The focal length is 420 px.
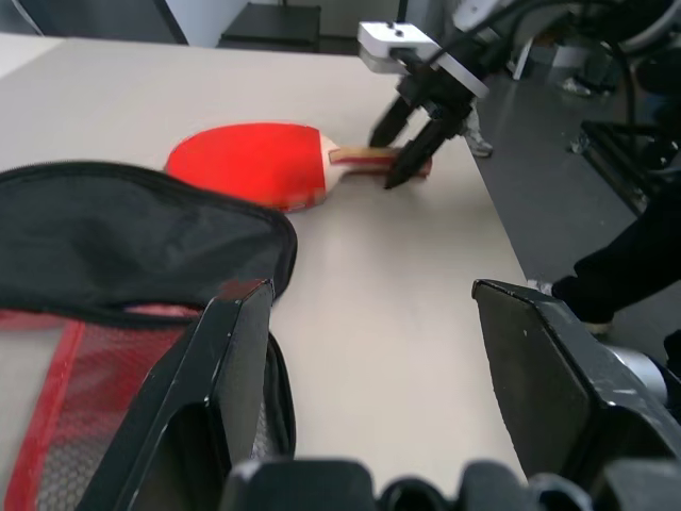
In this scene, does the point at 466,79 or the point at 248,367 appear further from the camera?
the point at 466,79

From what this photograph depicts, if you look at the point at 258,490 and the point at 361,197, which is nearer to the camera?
the point at 258,490

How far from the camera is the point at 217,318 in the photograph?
7.4 cm

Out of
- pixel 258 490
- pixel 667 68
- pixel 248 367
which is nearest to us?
pixel 258 490

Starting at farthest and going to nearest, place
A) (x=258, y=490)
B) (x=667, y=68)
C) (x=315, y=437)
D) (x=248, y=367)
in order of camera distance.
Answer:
1. (x=667, y=68)
2. (x=315, y=437)
3. (x=248, y=367)
4. (x=258, y=490)

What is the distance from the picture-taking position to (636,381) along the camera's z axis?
6.3 centimetres

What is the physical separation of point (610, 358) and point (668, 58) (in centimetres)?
35.1

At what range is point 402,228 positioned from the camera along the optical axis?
1.198 ft

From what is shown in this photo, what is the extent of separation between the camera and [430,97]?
1.083 ft

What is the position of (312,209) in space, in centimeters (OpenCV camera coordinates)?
(-2.5, -4.3, 37.7)

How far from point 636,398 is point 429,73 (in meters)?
0.307

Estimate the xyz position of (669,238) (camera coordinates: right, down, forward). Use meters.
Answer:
(0.668, -0.038, 0.839)

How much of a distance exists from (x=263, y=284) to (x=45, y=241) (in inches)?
11.47

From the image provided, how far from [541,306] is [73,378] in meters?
0.240

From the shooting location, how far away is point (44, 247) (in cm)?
30.1

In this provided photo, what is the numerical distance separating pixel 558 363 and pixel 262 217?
0.286 meters

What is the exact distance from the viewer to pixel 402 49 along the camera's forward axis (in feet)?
1.045

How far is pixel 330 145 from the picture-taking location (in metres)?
0.417

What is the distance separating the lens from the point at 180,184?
34.9cm

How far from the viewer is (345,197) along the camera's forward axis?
1.280 ft

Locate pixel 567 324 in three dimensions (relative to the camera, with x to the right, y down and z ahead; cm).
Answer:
(4.0, 1.2, 7.3)

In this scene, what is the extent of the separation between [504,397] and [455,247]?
0.898ft

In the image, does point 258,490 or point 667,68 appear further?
point 667,68
